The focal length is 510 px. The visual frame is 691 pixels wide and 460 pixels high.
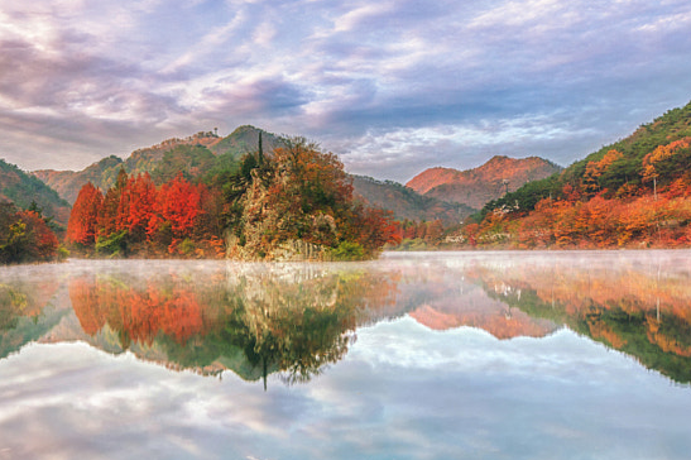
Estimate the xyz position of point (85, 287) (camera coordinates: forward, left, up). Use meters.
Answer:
(25.87, 14.68, -3.26)

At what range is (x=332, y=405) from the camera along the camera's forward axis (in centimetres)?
753

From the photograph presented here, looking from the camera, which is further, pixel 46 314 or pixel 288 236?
pixel 288 236

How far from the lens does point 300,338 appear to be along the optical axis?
12.2 metres

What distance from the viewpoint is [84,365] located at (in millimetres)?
9306

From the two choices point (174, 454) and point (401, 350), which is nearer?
point (174, 454)

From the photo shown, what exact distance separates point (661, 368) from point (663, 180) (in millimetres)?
84049

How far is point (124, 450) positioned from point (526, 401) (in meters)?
5.79

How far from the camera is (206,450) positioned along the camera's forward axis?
576 cm

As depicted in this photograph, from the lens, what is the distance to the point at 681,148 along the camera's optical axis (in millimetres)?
83174

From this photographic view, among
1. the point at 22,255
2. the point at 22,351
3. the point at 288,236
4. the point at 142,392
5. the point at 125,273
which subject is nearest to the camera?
the point at 142,392

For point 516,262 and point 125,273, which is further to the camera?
point 516,262

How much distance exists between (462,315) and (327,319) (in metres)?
4.10

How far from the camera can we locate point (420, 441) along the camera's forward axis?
20.7 ft

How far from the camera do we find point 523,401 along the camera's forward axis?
8124 millimetres

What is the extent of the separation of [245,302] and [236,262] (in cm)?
3508

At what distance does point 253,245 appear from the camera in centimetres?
5035

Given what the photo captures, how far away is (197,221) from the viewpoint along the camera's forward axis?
6556cm

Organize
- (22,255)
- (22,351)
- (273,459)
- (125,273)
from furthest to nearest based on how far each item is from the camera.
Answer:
(22,255)
(125,273)
(22,351)
(273,459)

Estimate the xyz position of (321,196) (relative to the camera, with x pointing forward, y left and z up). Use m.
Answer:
(47.60, 2.83, 2.95)

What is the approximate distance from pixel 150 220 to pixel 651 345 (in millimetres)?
66883

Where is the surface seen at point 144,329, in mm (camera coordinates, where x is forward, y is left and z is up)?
(13019, 5607, -2761)

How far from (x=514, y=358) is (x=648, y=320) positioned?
5974 mm
